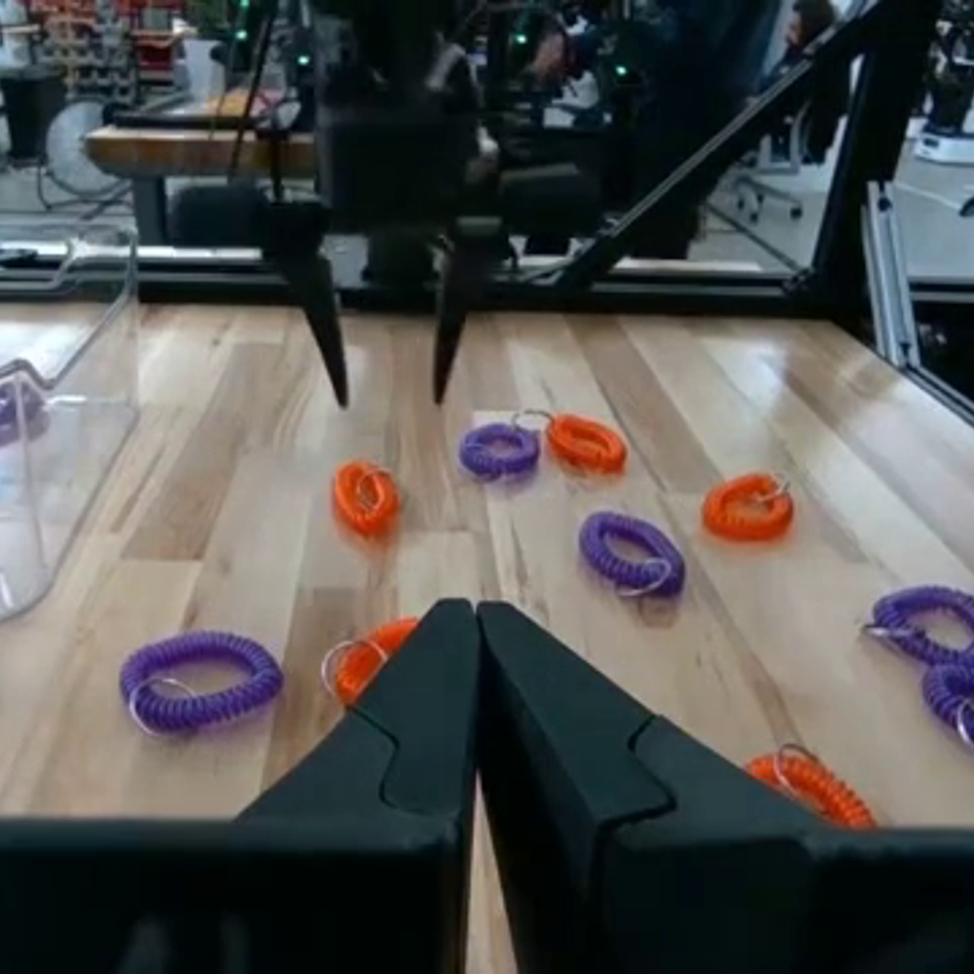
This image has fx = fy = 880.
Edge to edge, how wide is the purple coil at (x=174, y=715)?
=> 5.2 centimeters
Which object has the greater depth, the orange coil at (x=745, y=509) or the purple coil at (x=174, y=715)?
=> The orange coil
